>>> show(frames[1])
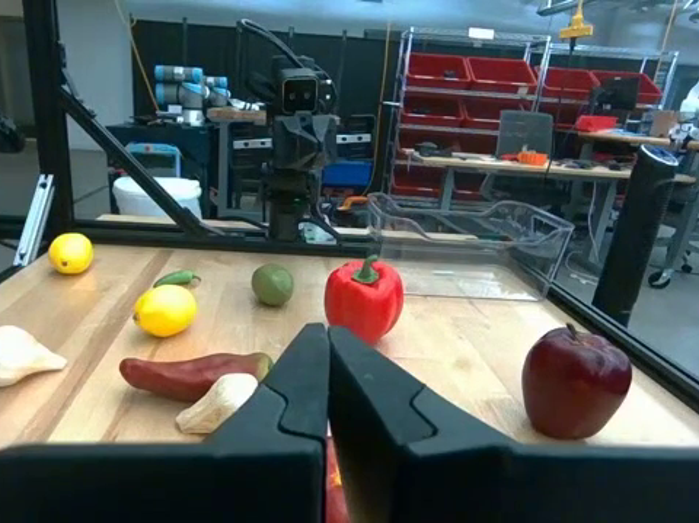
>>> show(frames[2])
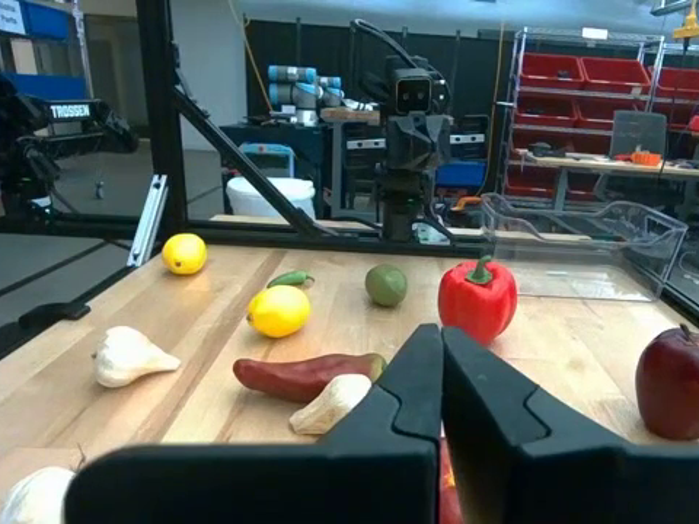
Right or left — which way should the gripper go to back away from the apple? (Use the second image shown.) left
